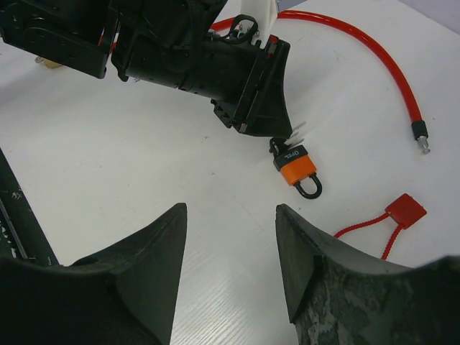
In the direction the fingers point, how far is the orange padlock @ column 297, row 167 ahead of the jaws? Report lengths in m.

Around 0.166 m to go.

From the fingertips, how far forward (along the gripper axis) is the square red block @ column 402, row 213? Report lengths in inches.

Still 4.1 in.

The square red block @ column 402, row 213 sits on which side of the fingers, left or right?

That's right.

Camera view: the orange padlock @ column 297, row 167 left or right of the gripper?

The orange padlock @ column 297, row 167? right.

